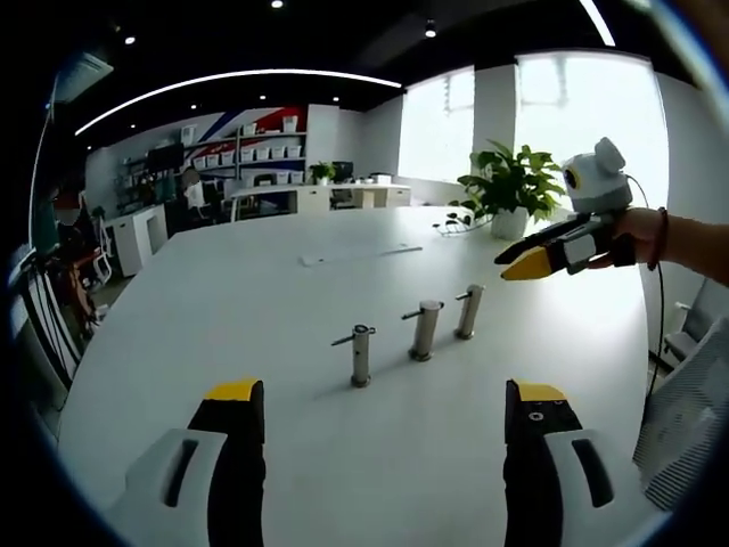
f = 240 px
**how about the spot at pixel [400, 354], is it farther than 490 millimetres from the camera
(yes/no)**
No.

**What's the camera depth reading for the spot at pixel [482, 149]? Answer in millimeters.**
2473 millimetres.

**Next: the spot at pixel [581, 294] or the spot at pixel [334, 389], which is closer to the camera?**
The spot at pixel [334, 389].

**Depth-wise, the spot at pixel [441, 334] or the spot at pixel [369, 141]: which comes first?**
The spot at pixel [441, 334].

